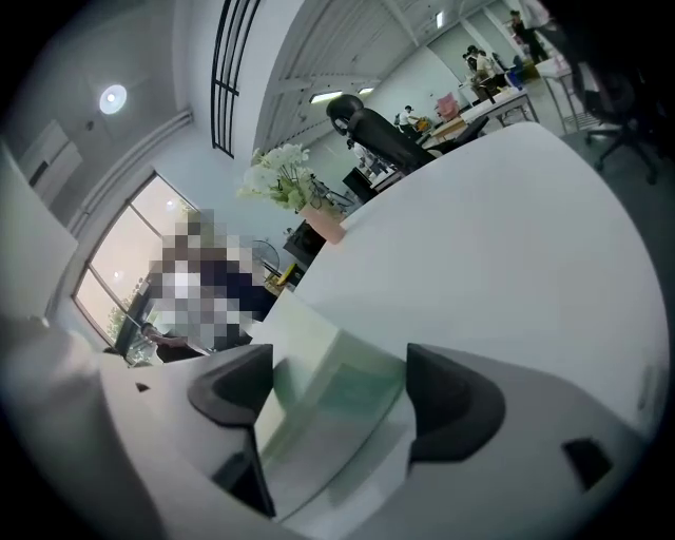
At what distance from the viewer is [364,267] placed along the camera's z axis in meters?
0.23

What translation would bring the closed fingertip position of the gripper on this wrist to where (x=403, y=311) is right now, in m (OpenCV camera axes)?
(0.065, -0.013, 0.024)

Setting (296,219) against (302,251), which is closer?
(302,251)

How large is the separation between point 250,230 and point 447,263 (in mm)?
3337

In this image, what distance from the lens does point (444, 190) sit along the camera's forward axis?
183 mm

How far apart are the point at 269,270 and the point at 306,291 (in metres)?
2.86

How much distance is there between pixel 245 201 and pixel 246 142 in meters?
1.15

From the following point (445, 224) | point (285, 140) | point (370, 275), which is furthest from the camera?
point (285, 140)

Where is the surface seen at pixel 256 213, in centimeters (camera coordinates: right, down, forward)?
(-162.8, -106.2, 293.0)

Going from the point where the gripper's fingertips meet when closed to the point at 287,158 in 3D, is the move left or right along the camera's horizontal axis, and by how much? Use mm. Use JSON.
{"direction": "left", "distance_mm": 97}

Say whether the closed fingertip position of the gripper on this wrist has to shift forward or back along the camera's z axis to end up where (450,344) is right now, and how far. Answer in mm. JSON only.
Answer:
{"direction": "back", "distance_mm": 25}

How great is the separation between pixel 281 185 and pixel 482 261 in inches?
13.71

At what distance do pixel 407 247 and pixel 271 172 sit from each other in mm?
284

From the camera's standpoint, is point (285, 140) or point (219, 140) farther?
point (285, 140)

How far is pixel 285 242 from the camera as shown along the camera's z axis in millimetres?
3146

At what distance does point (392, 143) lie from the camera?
58.6 cm

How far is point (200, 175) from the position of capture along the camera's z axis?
94.27 inches

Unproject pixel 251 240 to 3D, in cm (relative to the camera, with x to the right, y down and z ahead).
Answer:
(-166.2, -48.4, 284.3)

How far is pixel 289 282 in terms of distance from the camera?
2491 mm

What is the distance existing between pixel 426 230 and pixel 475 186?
8.2cm

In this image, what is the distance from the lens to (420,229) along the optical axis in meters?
0.18

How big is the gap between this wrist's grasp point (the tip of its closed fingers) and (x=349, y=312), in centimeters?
9.1

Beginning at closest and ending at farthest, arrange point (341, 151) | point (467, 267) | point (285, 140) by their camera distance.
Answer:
point (467, 267) < point (285, 140) < point (341, 151)

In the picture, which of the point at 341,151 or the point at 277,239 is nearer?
the point at 277,239

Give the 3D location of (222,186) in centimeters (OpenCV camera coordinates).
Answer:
(-234.7, -162.8, 261.5)

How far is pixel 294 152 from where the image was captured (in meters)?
0.29

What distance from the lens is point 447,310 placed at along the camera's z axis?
9.8 centimetres
